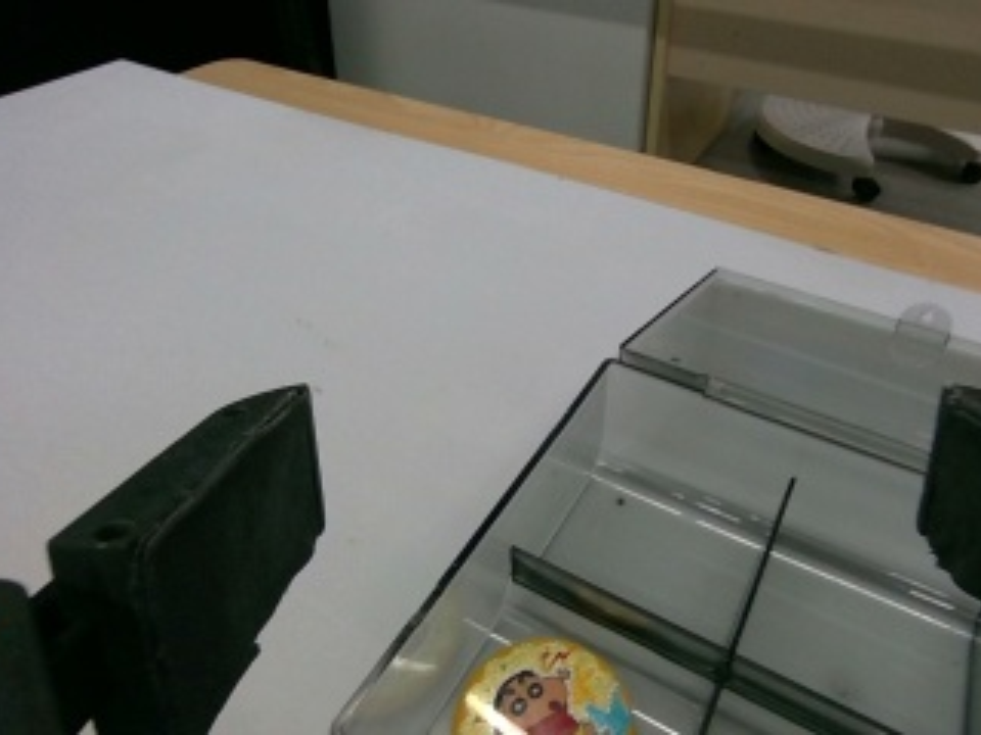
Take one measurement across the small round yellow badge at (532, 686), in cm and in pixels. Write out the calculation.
Real size ≈ 3.7 cm
Edges: (467, 686), (620, 686)
Size in the image = 620 - 467 = 153 px
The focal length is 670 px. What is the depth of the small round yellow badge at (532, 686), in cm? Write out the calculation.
Depth = focal length × real size / size in the image = 670 × 3.7 / 153 = 16.2 cm
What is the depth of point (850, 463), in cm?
18.2
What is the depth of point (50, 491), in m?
0.214
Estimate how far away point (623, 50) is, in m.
1.339
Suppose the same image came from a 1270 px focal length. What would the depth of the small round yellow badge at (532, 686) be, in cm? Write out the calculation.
Depth = focal length × real size / size in the image = 1270 × 3.7 / 153 = 30.7 cm
